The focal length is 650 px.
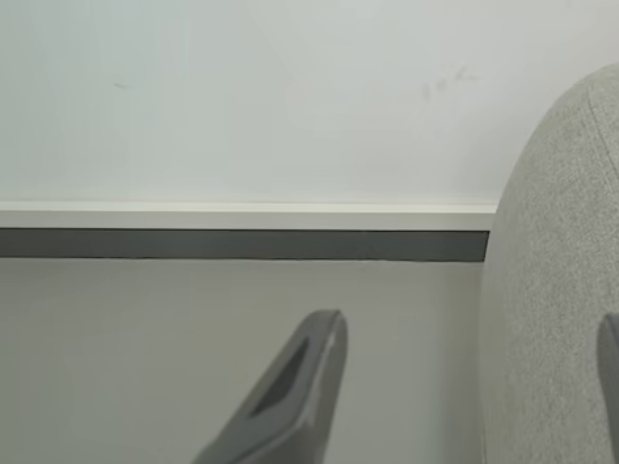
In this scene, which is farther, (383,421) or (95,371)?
(95,371)

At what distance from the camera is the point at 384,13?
55.2cm

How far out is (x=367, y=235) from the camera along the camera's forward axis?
68.5cm

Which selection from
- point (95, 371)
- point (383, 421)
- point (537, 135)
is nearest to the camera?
point (537, 135)

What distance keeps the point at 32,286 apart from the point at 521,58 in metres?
0.525

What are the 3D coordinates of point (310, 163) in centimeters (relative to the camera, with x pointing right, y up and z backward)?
(0.2, 6.6, -64.9)

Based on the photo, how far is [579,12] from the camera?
52.0 centimetres

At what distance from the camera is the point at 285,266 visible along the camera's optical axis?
27.95 inches

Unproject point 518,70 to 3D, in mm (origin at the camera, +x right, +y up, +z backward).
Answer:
(182, 146, -558)

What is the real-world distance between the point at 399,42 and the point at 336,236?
0.707 feet

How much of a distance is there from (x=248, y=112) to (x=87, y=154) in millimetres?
163

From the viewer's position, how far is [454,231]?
2.171 feet

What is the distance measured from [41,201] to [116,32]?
20.6 centimetres

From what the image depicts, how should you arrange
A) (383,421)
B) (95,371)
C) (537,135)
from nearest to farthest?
(537,135) → (383,421) → (95,371)

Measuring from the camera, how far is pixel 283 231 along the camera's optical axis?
699 mm

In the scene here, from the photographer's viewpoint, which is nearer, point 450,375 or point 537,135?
point 537,135

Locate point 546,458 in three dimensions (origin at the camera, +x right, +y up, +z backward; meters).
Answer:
(0.075, -0.074, -0.194)

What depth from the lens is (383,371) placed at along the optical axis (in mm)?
580

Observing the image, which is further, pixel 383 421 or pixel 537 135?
pixel 383 421

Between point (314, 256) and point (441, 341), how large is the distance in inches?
6.96

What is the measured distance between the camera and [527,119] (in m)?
0.581

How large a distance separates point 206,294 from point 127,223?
10.4 cm

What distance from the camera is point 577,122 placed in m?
0.280
